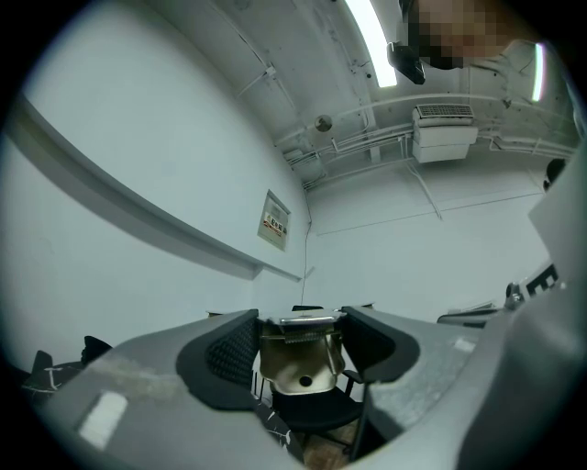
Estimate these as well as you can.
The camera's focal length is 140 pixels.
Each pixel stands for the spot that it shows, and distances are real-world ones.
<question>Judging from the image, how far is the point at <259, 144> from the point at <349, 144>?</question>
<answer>1.19 m</answer>
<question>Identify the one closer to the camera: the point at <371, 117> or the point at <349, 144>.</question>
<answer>the point at <371, 117></answer>
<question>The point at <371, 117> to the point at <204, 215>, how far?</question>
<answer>2.04 m</answer>
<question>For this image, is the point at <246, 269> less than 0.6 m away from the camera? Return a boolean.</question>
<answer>false</answer>
